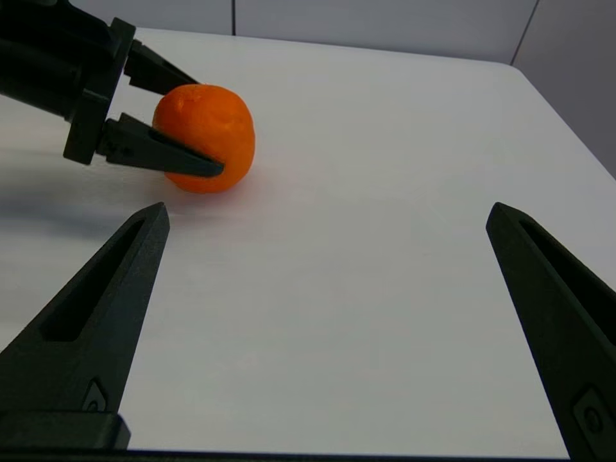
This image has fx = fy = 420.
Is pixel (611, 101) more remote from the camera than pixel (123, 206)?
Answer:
yes
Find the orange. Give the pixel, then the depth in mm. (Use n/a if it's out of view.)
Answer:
(226, 121), 294 mm
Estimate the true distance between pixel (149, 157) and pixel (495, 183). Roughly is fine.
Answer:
326 mm
